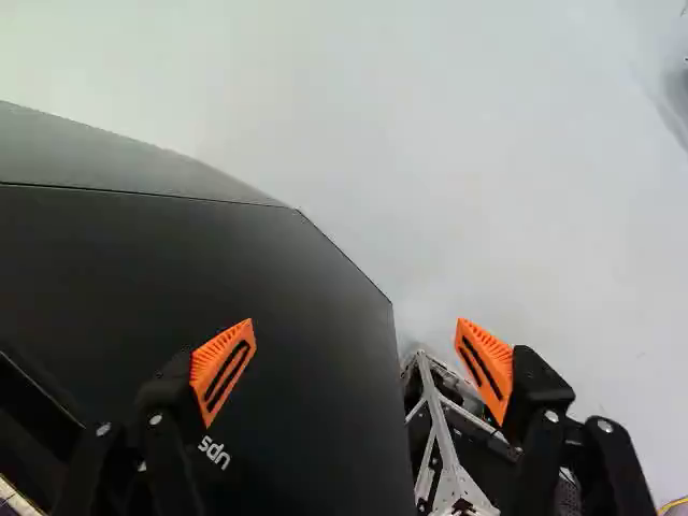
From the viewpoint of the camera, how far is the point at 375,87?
29.62 inches

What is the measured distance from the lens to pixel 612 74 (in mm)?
716

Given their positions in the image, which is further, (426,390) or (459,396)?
(459,396)

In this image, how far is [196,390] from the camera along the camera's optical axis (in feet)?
0.386

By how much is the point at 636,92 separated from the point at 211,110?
1313 millimetres

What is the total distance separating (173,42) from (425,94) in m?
0.821

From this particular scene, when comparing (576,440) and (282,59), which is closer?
(576,440)

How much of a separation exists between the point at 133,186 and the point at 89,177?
0.049 m

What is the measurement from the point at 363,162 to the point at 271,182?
0.312 meters

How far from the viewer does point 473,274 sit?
838 millimetres

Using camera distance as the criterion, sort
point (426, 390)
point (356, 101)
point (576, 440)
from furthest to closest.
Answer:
point (356, 101) → point (426, 390) → point (576, 440)

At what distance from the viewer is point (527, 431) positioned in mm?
104

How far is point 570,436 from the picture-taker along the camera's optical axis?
0.329ft

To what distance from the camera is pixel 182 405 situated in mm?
110

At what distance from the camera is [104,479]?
8.4cm

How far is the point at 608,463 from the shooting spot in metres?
0.085

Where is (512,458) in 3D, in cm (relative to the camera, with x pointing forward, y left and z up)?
(61.6, -38.8, -46.1)

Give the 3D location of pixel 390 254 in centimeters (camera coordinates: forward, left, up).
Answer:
(85.0, -12.4, 5.1)

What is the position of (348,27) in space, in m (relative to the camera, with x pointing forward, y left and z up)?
(0.734, 0.013, 0.705)

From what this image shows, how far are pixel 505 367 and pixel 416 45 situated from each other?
928 millimetres

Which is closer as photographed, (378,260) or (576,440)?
(576,440)

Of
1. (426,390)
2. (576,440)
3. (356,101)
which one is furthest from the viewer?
(356,101)

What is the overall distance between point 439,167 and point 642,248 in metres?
0.696
